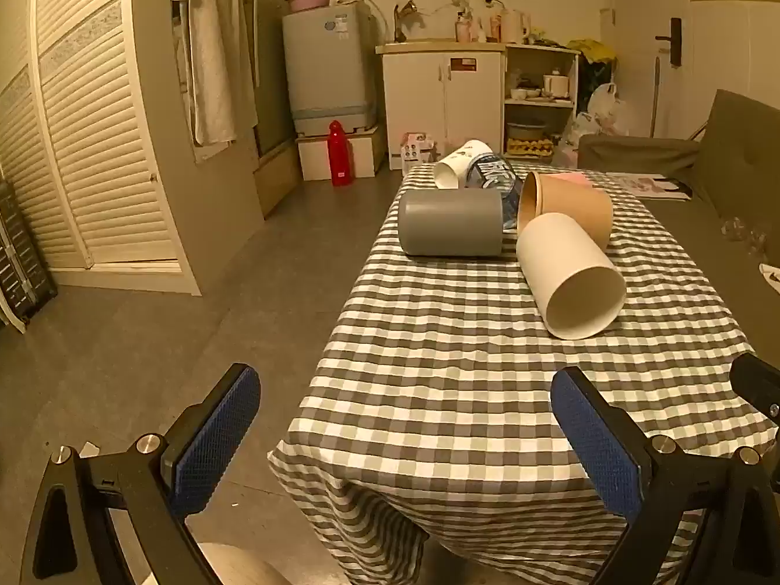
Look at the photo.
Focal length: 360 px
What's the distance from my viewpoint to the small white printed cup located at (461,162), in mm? Depth: 494 millimetres.
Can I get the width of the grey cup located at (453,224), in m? About 0.068 metres.
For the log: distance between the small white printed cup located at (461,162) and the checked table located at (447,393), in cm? About 35.6 centimetres, straight-line.
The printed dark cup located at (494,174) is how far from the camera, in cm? Its depth is about 41.1 centimetres.
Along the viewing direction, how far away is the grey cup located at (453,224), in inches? Roughly 13.6 inches from the viewpoint.
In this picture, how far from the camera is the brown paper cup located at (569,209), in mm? It's 322 millimetres away.
